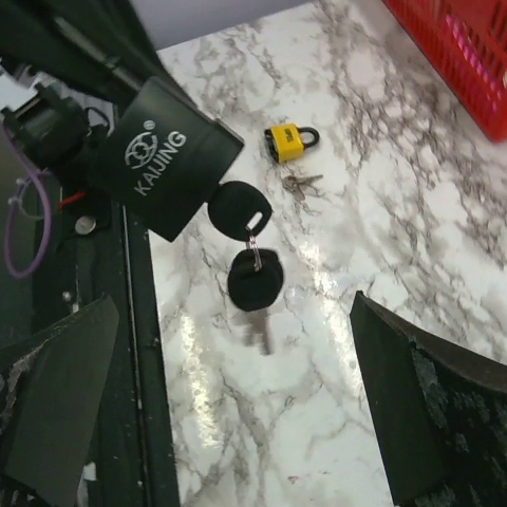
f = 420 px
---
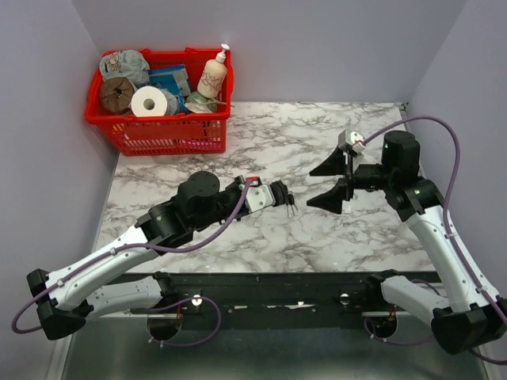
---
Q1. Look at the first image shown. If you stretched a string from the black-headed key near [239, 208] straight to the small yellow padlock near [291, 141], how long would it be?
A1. 0.374 meters.

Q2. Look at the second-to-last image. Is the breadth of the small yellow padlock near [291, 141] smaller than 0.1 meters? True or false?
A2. True.

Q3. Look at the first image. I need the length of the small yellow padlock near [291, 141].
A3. 0.071 meters.

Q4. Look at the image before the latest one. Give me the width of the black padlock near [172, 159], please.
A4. 0.046 meters.

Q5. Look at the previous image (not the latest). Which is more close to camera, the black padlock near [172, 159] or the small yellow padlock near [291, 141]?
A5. The black padlock.

